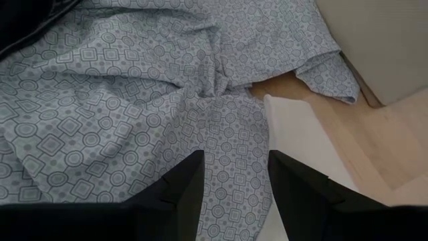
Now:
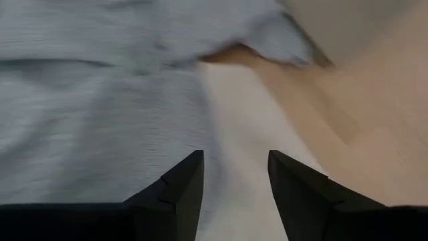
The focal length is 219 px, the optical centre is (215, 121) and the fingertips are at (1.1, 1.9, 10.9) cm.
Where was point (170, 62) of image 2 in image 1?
[230, 87]
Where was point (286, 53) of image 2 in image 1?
[335, 88]
